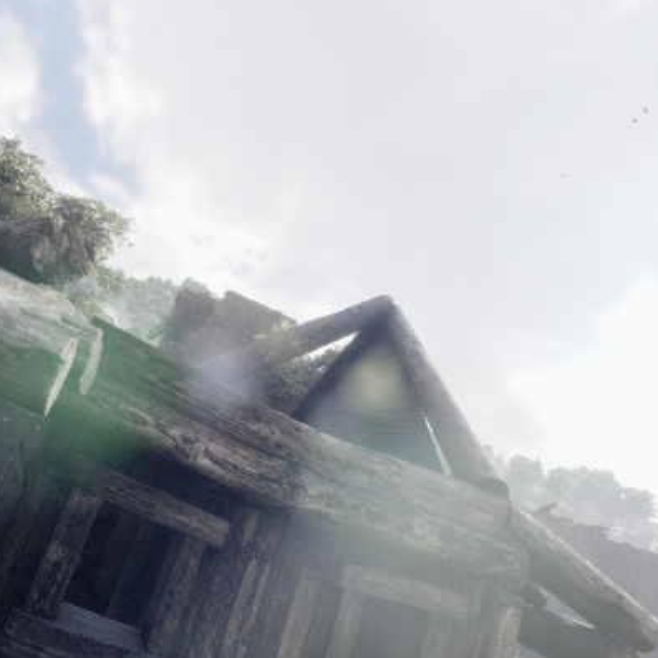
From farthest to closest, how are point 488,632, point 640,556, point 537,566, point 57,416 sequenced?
point 640,556 > point 537,566 > point 488,632 > point 57,416

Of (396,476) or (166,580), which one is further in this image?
(396,476)

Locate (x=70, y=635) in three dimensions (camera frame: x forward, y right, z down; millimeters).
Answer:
(3596, -1893, 2255)

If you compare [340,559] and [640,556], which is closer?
[340,559]

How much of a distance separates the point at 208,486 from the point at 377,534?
157 centimetres

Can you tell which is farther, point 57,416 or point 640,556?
point 640,556

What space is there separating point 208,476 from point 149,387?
2.87 ft

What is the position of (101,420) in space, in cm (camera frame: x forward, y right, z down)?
(402, -178, 73)

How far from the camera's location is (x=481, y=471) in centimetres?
532

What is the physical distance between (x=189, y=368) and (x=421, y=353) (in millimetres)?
4403

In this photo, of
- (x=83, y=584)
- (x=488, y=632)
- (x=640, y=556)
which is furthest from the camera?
(x=640, y=556)

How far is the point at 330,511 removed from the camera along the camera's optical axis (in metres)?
4.47

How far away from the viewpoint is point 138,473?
13.6 feet

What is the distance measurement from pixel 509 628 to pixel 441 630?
70cm

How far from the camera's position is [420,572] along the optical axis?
4.81 m

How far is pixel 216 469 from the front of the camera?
4.22m

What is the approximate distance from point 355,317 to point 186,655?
6.07m

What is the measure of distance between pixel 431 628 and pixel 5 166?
62.7ft

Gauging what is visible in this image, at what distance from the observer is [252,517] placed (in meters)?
4.35

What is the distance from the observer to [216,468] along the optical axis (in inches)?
166

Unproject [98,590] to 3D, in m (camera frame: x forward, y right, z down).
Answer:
(9.26, -4.30, 4.91)

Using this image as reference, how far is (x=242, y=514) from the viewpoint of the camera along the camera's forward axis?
4.34 m

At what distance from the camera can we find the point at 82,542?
381 centimetres
